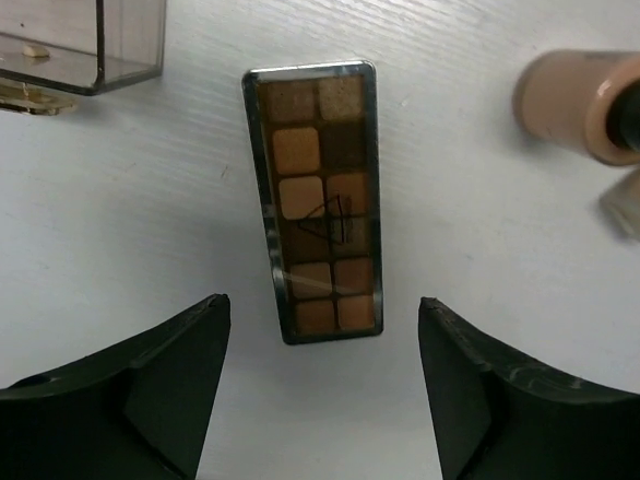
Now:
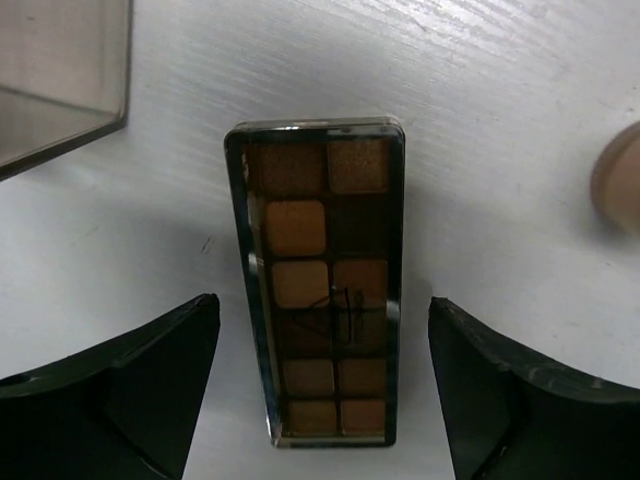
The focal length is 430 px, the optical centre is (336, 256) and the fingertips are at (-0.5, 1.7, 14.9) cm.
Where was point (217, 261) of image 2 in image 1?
[234, 185]
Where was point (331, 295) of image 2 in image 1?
[326, 203]
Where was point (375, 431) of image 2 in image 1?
[366, 324]
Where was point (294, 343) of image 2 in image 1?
[298, 251]
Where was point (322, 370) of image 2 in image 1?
[322, 272]
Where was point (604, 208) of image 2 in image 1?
[522, 121]
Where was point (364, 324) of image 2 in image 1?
[353, 226]
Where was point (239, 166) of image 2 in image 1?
[254, 102]
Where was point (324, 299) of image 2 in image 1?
[320, 206]
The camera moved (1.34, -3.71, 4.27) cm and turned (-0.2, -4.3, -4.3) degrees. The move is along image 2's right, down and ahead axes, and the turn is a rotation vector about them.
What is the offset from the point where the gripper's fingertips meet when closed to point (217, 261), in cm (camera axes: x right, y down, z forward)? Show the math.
Same point in image 1: (234, 185)
Lens distortion: small
Without the rotation = (234, 185) rotated by (0.2, 4.3, 4.3) degrees = (273, 178)
Disparity in y = 178 - 261 = -83 px
Pixels from centre = 178 - 256 = -78 px
Depth = (focal length * move down - pixels from centre * move ahead) / disparity = (430 * (-3.71) - (-78) * 4.27) / (-83) = (-1595.3 - (-333.06)) / (-83) = -1262.24 / (-83) = 15.2 cm
Right of the camera = (x - centre x) * depth / focal length = (217 - 336) * 15.2 / 430 = -4.2 cm
Down from the camera = (y - centre y) * depth / focal length = (261 - 256) * 15.2 / 430 = 0.2 cm
From the fingertips = (right, down, depth) - fingertips = (-4.2, 0.2, 15.2) - (-0.5, 1.7, 14.9) = (-3.7, -1.5, 0.3) cm
Between the fingers? maybe
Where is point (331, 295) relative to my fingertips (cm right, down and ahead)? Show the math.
Same point in image 1: (326, 203)
Lens distortion: small
Without the rotation = (326, 203) rotated by (0.2, 4.3, 4.3) degrees = (362, 202)
Disparity in y = 202 - 295 = -93 px
Pixels from centre = 202 - 256 = -54 px
Depth = (focal length * move down - pixels from centre * move ahead) / disparity = (430 * (-3.71) - (-54) * 4.27) / (-93) = (-1595.3 - (-230.58)) / (-93) = -1364.72 / (-93) = 14.7 cm
Right of the camera = (x - centre x) * depth / focal length = (331 - 336) * 14.7 / 430 = -0.2 cm
Down from the camera = (y - centre y) * depth / focal length = (295 - 256) * 14.7 / 430 = 1.3 cm
From the fingertips = (right, down, depth) - fingertips = (-0.2, 1.3, 14.7) - (-0.5, 1.7, 14.9) = (0.3, -0.4, -0.2) cm
Between the fingers? yes
